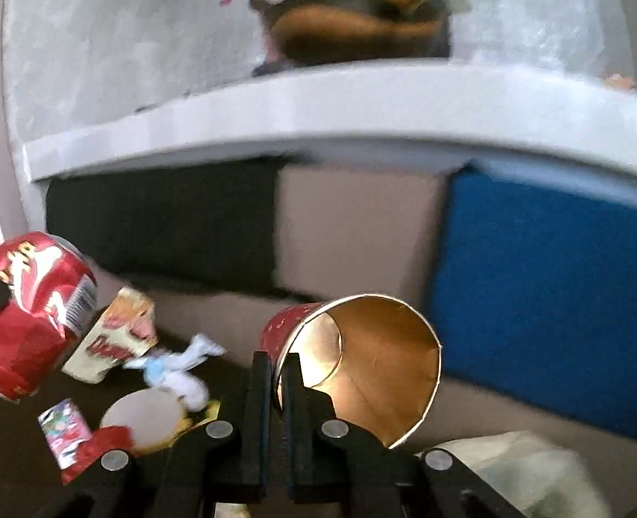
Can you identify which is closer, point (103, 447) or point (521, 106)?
point (521, 106)

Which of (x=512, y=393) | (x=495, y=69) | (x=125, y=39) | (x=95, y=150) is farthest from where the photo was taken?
(x=125, y=39)

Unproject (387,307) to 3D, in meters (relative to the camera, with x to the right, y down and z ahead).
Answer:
(0.031, 0.021, 0.146)

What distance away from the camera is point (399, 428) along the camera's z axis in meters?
0.13

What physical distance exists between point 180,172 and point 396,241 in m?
0.26

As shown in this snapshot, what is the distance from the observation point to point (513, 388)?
0.26 metres

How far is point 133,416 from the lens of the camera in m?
0.32

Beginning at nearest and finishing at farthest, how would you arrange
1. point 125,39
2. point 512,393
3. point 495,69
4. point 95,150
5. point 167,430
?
point 495,69
point 512,393
point 167,430
point 95,150
point 125,39

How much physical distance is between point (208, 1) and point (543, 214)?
45.08 inches

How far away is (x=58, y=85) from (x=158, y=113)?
708 millimetres

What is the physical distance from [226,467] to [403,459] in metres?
0.04

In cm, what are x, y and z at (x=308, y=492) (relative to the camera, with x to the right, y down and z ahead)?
(-0.1, 5.3, 6.4)

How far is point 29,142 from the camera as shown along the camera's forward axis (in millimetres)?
614

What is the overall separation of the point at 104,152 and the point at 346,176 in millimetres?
365

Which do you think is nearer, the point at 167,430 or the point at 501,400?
the point at 501,400

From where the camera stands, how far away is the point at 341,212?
296 millimetres

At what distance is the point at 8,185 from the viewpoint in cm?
58.2

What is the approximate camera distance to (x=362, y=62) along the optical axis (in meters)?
0.43

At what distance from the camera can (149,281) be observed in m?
0.46

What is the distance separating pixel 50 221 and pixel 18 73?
46.0cm

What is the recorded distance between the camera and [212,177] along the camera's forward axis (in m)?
0.34

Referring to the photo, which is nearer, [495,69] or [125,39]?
[495,69]

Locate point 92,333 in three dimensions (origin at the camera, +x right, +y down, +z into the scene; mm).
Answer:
(-339, 112, 421)
